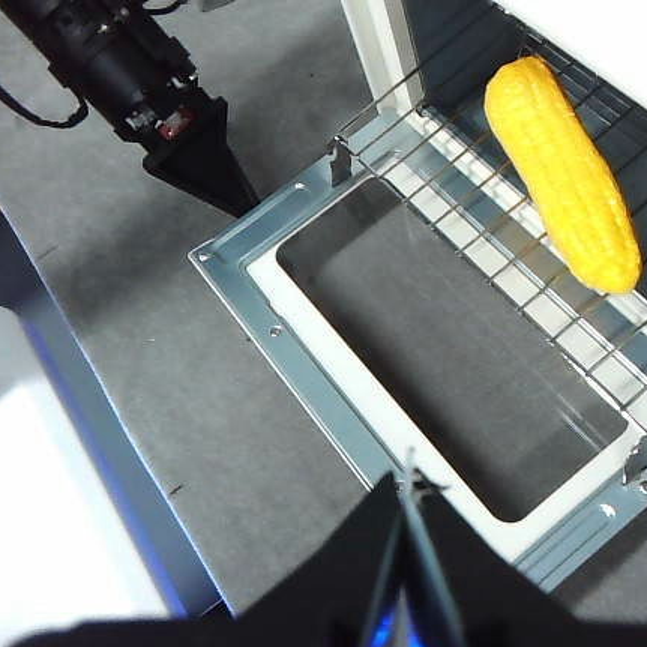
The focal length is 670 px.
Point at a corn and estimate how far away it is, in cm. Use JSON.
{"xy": [560, 171], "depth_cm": 34.3}
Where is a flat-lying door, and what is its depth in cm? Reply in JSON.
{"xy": [410, 321], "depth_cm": 43.0}
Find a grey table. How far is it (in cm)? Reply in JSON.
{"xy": [291, 436], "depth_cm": 41.5}
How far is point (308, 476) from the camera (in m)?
0.40
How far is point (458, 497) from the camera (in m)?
0.35
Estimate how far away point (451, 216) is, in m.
0.41
